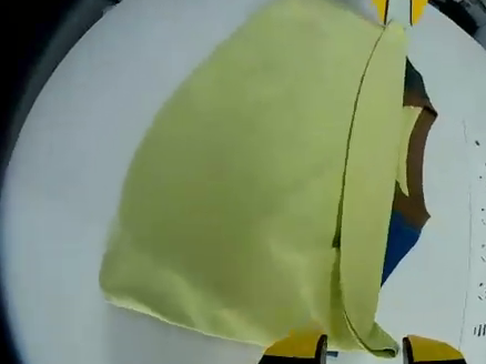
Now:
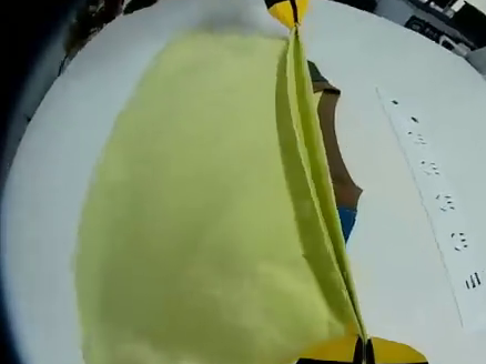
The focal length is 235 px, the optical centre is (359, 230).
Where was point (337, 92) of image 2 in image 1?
[435, 114]
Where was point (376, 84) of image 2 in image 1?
[467, 118]
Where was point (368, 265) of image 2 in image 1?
[410, 286]
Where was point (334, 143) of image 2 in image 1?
[419, 162]
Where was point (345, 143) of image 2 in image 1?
[428, 167]
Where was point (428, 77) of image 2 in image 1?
out of view
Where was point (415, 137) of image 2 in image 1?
[483, 182]
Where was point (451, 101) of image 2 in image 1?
out of view
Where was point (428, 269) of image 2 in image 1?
[453, 306]
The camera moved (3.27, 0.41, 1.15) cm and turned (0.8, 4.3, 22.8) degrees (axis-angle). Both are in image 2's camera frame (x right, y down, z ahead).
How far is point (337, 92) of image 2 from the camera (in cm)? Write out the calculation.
Match in image 1: (435, 114)
Lens distortion: too large to triangulate
Depth by eye ≈ 21.1 cm
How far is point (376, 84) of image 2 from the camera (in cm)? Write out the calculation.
Match in image 1: (467, 118)
Lens distortion: too large to triangulate
Depth by eye ≈ 26.0 cm
